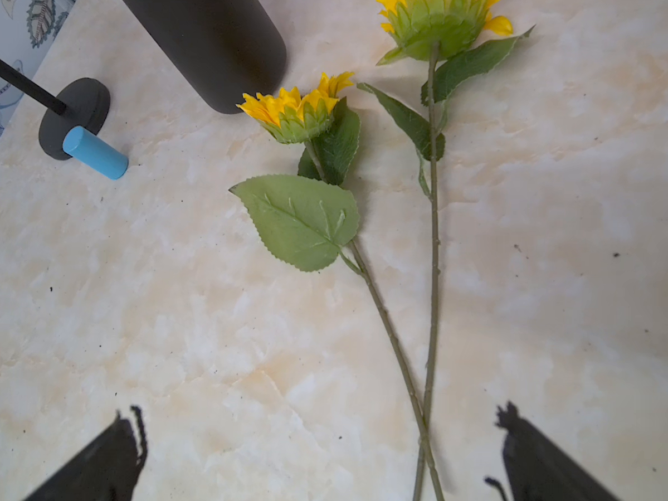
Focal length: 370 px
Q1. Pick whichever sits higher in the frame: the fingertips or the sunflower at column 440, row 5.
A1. the sunflower at column 440, row 5

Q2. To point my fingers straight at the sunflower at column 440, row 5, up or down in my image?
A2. up

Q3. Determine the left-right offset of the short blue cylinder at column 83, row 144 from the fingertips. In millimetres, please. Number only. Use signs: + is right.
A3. -243

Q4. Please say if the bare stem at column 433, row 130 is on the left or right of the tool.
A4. right

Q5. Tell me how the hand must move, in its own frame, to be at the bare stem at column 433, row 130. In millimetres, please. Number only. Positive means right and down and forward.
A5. 79, -31, 207

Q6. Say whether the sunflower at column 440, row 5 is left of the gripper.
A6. no

